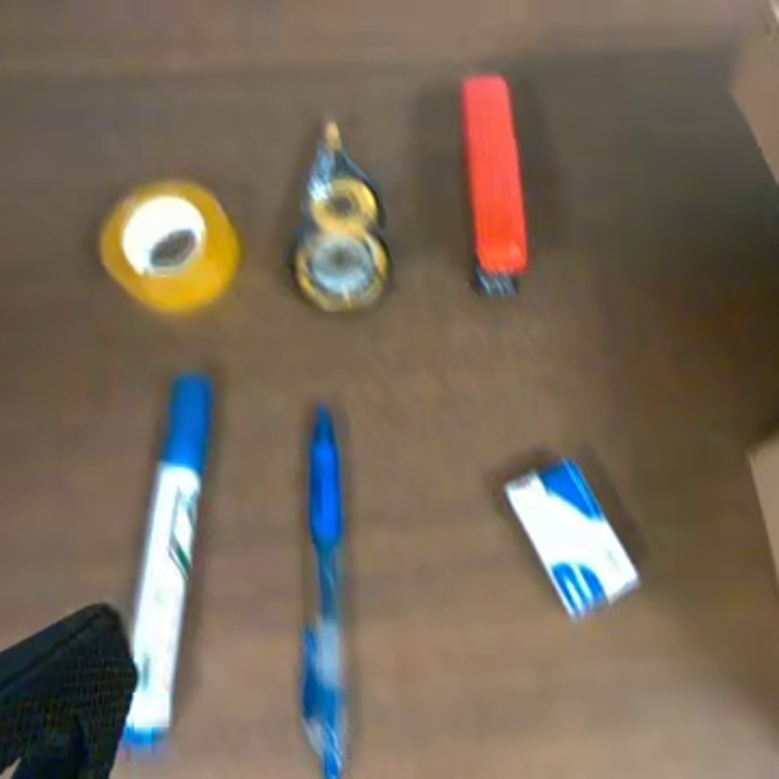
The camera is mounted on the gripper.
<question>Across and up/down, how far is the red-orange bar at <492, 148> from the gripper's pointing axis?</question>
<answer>0.5 cm to the right / 3.2 cm up</answer>
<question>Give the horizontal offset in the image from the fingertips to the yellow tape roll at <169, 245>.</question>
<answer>14.1 cm to the left</answer>
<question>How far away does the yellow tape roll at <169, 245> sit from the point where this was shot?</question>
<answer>31.8 cm</answer>
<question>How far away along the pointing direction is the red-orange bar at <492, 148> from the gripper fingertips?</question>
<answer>25.5 cm</answer>
